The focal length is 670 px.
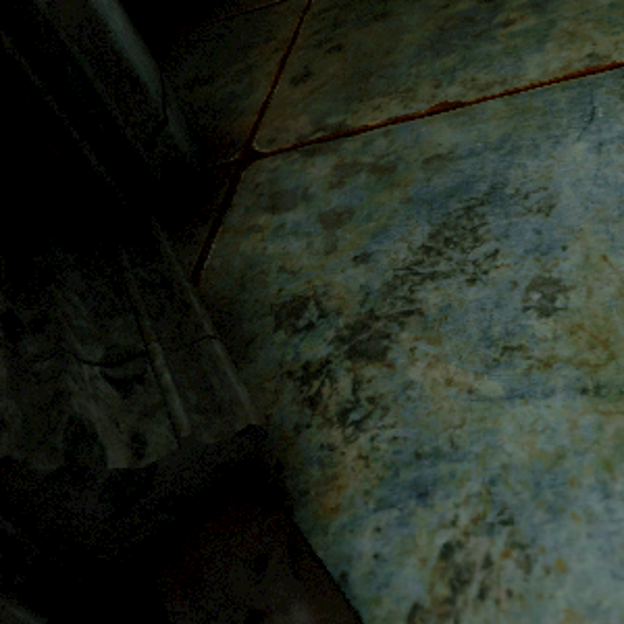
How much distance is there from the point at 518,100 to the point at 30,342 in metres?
1.04

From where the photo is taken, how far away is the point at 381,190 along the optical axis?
134 cm

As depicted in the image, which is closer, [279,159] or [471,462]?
[471,462]

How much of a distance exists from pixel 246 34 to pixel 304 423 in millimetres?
1766

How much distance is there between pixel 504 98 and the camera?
4.57ft

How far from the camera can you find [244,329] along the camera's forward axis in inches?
47.8

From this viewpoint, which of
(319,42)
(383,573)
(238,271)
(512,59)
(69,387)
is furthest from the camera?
(319,42)

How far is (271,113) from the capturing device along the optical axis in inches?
70.6

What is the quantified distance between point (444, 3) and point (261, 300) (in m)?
1.21

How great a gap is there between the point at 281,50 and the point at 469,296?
4.51 ft

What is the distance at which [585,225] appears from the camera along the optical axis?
1039 mm

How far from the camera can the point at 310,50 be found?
200cm

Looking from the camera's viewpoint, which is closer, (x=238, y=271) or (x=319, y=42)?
(x=238, y=271)

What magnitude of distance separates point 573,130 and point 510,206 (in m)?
0.24

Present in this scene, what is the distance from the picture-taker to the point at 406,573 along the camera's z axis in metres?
0.80

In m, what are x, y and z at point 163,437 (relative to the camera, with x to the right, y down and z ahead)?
(-0.18, 0.15, 0.90)

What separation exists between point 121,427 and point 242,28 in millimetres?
1899

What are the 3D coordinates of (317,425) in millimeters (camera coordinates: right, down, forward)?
(14, 159, 1001)

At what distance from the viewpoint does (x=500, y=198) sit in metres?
1.17

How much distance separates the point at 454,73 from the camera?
1558 millimetres

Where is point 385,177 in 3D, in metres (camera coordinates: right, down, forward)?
(0.16, -0.29, 1.36)

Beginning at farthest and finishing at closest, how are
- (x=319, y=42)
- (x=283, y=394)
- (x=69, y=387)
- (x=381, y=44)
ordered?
(x=319, y=42) → (x=381, y=44) → (x=283, y=394) → (x=69, y=387)

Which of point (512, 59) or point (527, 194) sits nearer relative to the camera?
point (527, 194)
